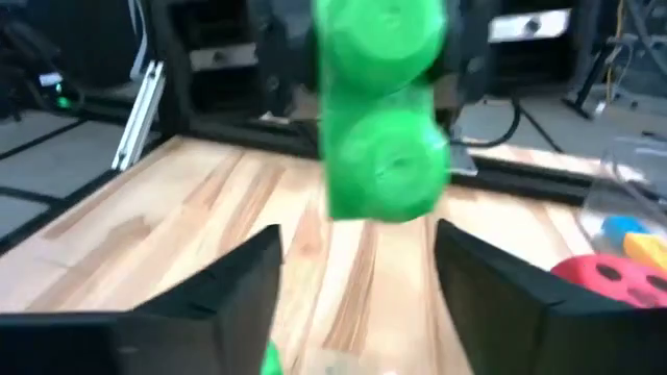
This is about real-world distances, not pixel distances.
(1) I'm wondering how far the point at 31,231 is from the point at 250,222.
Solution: 20.3cm
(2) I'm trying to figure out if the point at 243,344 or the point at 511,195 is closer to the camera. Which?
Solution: the point at 243,344
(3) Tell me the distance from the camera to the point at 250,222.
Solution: 36.3cm
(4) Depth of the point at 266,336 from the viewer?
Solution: 8.8cm
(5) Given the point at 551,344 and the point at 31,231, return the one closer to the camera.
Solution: the point at 551,344
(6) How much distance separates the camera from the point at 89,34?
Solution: 251.8cm
